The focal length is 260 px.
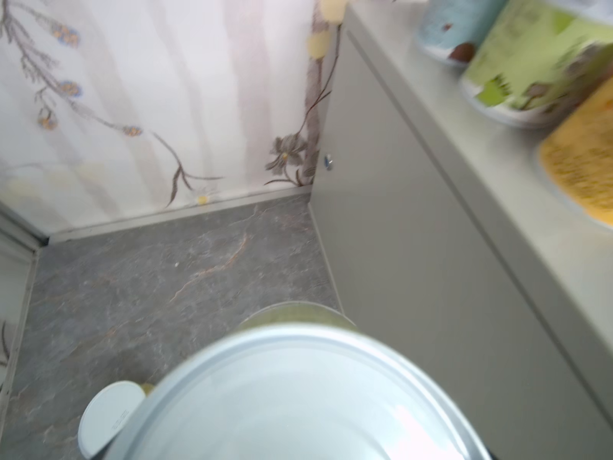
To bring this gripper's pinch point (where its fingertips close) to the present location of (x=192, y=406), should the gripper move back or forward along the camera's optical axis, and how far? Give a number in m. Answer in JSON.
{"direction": "back", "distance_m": 0.037}

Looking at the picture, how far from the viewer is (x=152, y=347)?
0.40 m

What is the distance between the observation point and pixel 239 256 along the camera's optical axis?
0.49m

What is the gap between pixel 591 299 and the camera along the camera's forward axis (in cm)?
12.5

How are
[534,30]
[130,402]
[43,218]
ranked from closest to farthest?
[534,30]
[130,402]
[43,218]

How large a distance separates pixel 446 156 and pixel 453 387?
0.17 meters

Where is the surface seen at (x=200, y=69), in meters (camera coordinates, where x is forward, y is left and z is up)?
(0.362, 0.153, 0.217)

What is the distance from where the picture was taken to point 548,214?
0.491ft

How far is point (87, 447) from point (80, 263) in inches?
11.15

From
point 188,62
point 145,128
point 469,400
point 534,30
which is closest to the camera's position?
point 534,30

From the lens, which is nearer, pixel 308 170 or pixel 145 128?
pixel 145 128

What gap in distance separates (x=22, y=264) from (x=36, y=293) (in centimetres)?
8.5

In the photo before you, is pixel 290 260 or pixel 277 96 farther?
pixel 290 260

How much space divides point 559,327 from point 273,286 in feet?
1.28

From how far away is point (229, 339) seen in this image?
0.206ft

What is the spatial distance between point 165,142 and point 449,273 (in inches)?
17.74

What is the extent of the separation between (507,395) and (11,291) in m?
0.68

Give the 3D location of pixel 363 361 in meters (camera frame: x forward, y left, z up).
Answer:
(0.063, -0.014, -0.030)

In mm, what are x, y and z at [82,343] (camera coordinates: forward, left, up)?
(385, 348, -164)

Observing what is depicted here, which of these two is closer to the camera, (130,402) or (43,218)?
(130,402)

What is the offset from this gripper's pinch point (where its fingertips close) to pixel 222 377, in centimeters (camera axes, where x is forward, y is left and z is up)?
(-3.5, 1.5, 1.7)

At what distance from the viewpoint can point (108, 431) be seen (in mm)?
294

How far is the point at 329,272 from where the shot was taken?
0.48 meters

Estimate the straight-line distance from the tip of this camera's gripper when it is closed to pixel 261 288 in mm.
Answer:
382

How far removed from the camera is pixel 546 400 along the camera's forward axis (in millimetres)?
143

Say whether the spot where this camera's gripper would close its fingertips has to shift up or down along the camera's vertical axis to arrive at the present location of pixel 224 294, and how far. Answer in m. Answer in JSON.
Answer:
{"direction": "down", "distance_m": 0.058}

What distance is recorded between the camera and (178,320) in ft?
1.37
